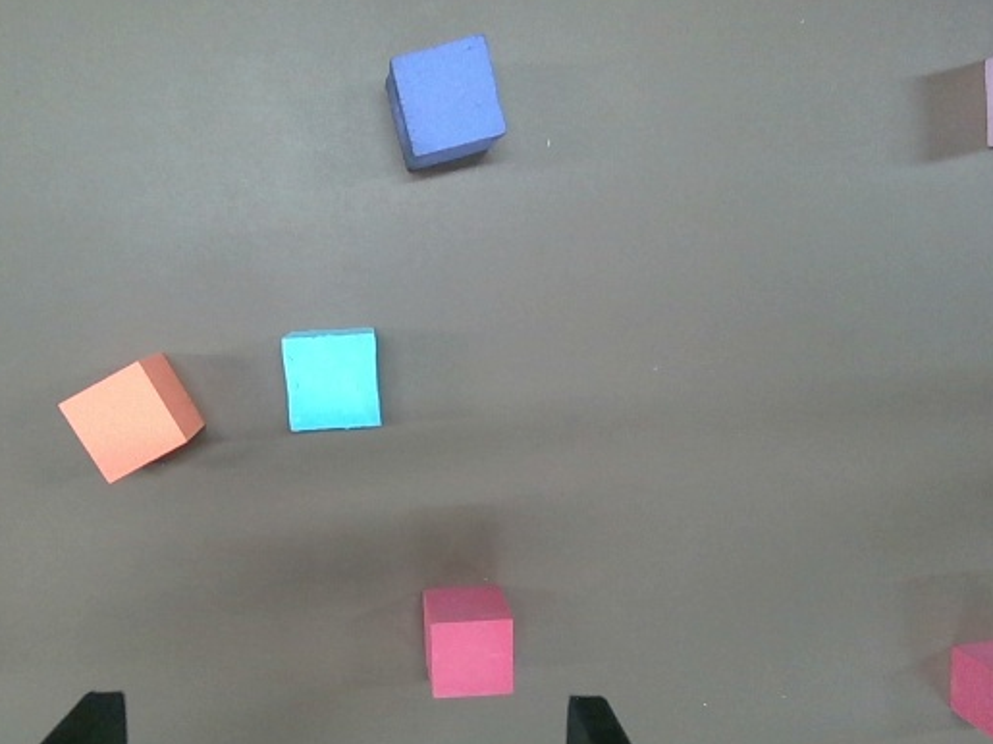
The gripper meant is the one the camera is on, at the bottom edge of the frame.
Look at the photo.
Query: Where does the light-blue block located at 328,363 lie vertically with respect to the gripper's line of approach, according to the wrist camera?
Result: 3.0in up.
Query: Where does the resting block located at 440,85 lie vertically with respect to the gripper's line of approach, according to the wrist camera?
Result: 9.5in up.
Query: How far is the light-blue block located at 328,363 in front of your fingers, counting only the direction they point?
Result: 12.6in.
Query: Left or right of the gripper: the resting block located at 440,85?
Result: Right.
